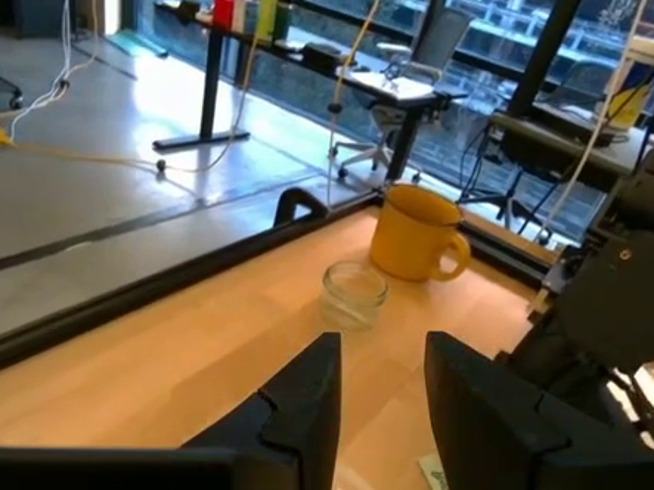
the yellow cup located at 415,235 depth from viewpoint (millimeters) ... 604
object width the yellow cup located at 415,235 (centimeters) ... 12.4
